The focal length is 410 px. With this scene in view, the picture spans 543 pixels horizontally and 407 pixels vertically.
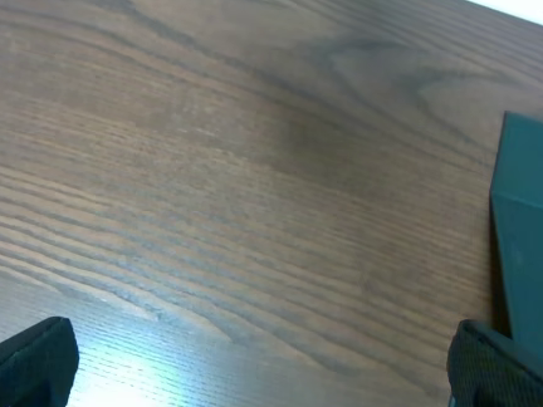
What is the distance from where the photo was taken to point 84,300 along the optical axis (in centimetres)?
30.9

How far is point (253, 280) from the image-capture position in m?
0.33

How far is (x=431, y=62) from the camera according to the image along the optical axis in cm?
37.0

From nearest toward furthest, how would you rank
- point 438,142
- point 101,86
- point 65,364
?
point 65,364, point 101,86, point 438,142

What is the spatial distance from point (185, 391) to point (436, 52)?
14.16 inches

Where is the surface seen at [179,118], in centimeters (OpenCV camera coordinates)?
(-7.7, -7.0, 33.6)

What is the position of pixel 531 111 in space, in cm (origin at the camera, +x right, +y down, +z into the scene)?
(23.6, -8.4, 37.5)

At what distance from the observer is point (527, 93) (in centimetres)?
37.7

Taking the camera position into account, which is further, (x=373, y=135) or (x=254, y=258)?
(x=373, y=135)

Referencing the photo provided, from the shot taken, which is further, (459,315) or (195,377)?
(459,315)

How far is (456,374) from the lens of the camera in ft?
0.31

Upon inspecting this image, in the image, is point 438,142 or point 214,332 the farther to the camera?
point 438,142

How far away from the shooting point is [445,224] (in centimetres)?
35.1

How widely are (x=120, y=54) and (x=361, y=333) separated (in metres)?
0.30

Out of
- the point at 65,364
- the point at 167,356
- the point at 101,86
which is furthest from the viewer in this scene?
the point at 101,86

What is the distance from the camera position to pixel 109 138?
327 millimetres

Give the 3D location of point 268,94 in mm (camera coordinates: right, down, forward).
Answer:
(-3, -93, 348)

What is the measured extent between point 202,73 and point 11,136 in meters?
0.16

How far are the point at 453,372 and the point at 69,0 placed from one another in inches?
15.25

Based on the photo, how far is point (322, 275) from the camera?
333mm

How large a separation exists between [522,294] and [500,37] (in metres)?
0.24

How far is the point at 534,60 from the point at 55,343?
44.7 cm

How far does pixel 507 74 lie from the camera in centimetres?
37.7
